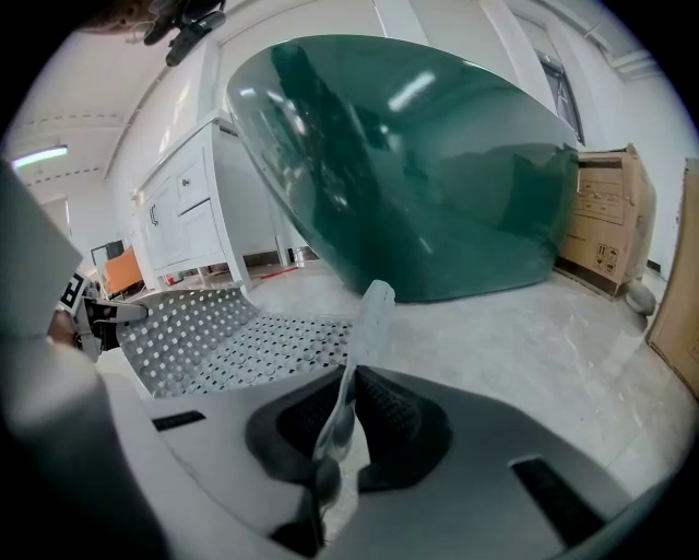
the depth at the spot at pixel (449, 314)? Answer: 14.0 in.
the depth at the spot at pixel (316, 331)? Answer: 14.1 in.
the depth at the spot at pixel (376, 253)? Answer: 14.1 in.
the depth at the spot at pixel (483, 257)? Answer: 13.0 in.
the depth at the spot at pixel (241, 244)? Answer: 25.5 in.
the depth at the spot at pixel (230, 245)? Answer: 22.5 in.
